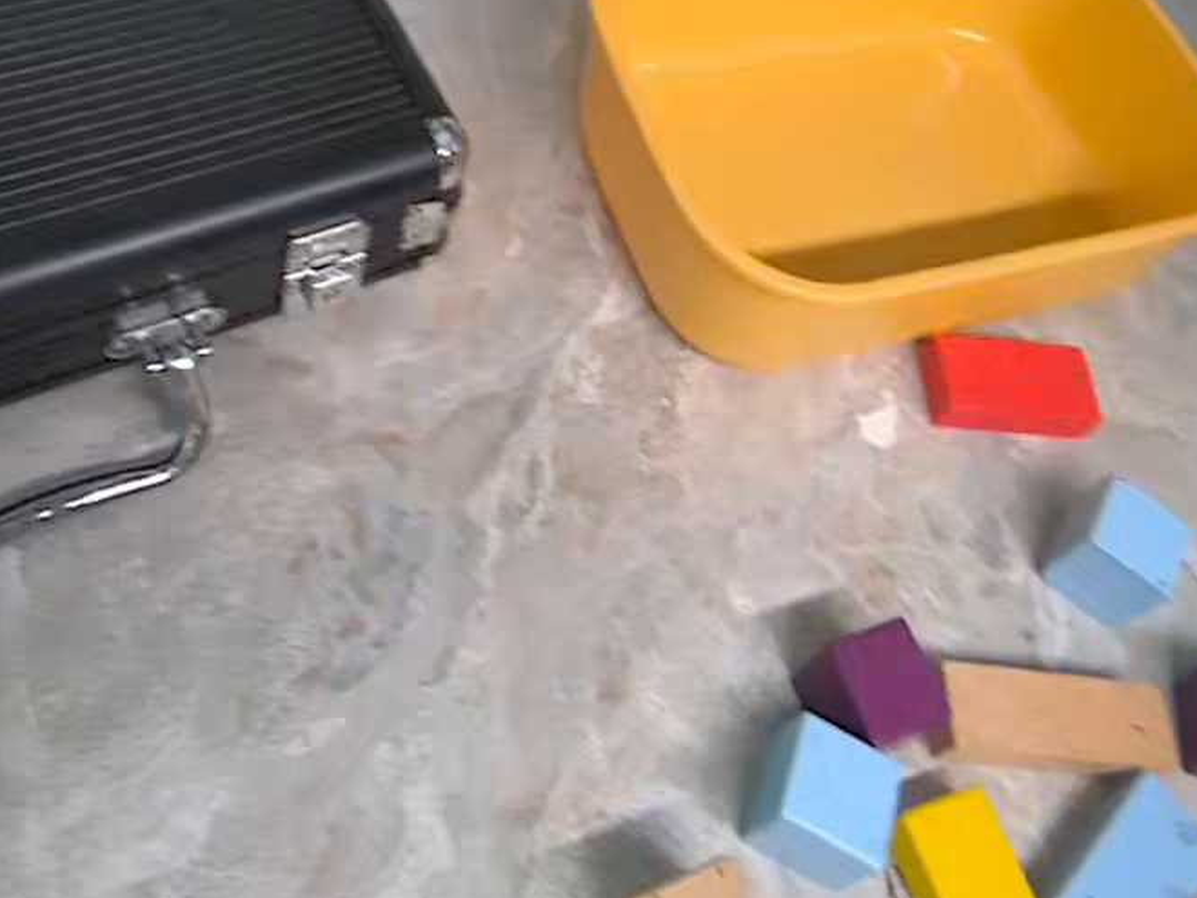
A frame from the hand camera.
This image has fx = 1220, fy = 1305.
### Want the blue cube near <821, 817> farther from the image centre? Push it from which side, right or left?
Left

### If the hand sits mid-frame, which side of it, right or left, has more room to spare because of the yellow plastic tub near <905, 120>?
Left

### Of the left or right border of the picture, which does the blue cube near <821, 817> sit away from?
Left

